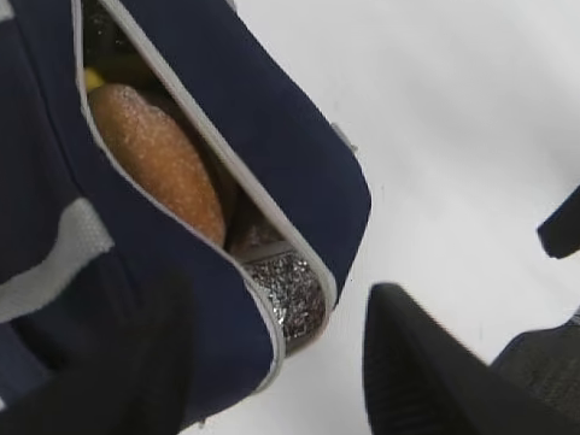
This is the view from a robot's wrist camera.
depth order the point at (48, 337) vs the point at (201, 151) - farther - the point at (201, 151)
camera depth of the point at (171, 123) - 11.8 in
the point at (3, 171) camera range - 8.8 in
distance from camera to the point at (474, 350) - 18.3 in
the point at (504, 62) distance from lens - 23.6 in
real distance the point at (3, 171) to the point at (504, 54) - 20.6 in
